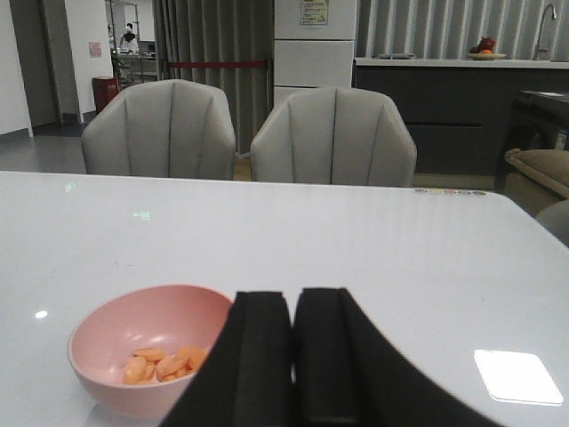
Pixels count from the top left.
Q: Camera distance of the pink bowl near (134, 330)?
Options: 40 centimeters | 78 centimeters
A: 40 centimeters
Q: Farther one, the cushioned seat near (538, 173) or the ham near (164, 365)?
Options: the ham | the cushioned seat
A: the cushioned seat
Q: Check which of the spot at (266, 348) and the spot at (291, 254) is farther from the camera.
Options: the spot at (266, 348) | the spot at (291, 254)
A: the spot at (291, 254)
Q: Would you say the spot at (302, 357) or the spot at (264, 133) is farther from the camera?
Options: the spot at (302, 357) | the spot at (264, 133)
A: the spot at (264, 133)
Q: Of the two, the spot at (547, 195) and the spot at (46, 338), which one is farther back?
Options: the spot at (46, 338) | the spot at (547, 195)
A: the spot at (547, 195)
